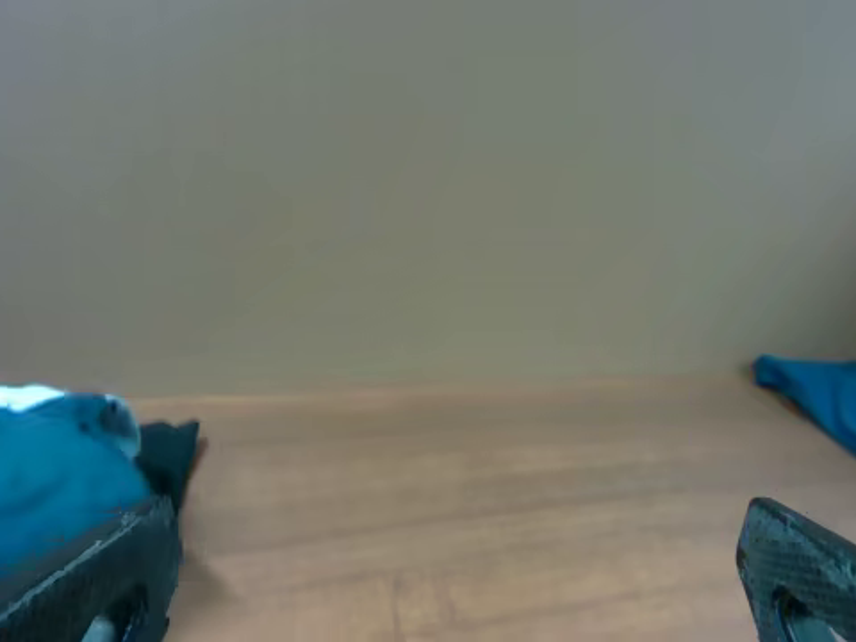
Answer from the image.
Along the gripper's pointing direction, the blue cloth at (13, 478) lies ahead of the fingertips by 6.4 inches.
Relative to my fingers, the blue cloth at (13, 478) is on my left.
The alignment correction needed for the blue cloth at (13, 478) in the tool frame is 9.3 inches left and 5.3 inches down.
